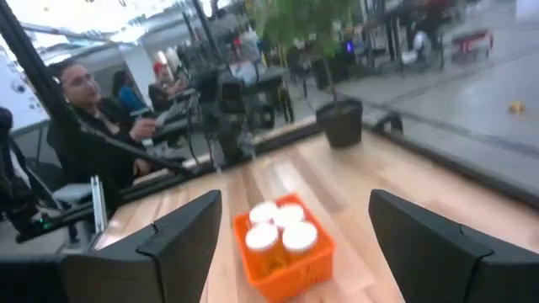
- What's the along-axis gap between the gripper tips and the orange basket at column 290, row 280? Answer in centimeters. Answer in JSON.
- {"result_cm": 15.7}
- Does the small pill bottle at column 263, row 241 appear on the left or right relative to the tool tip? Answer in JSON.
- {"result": "left"}
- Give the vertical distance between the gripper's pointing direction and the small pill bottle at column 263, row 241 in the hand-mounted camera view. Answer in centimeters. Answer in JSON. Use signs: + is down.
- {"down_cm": 17.9}
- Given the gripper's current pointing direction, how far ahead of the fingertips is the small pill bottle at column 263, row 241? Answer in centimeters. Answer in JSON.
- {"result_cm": 20.1}
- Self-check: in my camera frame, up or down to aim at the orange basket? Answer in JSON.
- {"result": "down"}
